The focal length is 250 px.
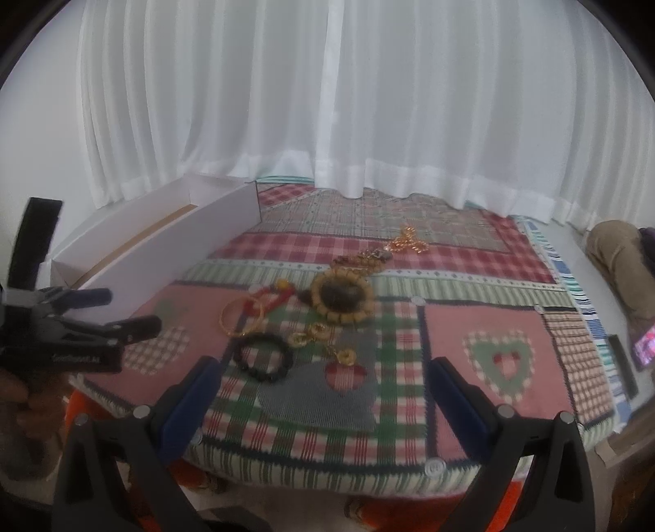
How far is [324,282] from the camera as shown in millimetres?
360

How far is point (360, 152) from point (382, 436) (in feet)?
1.904

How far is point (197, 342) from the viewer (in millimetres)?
303

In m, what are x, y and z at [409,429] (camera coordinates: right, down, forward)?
(0.089, 0.151, 0.216)

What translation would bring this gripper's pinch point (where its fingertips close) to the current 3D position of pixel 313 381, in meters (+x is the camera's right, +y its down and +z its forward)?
(-0.013, 0.074, 0.136)

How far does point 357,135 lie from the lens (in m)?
0.522

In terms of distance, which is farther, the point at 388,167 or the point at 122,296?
the point at 388,167

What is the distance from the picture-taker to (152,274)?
1.164 feet

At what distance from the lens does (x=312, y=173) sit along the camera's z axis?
71.5 cm

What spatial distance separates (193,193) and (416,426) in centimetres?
74.7

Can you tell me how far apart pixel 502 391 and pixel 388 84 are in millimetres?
670

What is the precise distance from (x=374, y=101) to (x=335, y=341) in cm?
56.4

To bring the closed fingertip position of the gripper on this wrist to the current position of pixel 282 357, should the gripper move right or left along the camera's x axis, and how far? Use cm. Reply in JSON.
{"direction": "left", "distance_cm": 5.1}

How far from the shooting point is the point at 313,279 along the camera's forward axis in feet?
1.298

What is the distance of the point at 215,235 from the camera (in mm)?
450

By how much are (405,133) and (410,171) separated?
0.105 metres

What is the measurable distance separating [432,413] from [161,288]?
45.4cm

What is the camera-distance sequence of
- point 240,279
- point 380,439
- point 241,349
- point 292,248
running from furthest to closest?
1. point 292,248
2. point 240,279
3. point 241,349
4. point 380,439

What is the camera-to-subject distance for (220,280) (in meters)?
0.397

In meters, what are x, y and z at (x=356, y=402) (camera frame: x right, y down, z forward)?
(0.035, 0.128, 0.244)

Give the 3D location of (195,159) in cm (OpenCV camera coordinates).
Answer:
(-43.9, -42.0, 70.3)

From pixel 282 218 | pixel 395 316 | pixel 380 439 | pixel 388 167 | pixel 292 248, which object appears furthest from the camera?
pixel 388 167

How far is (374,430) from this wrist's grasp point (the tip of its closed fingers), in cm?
15.3

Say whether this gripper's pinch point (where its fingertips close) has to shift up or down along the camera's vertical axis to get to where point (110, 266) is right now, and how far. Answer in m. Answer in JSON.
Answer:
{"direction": "up", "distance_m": 0.060}

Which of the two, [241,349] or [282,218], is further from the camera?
[282,218]

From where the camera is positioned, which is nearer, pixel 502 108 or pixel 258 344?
pixel 258 344

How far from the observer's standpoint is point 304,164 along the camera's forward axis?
2.350ft
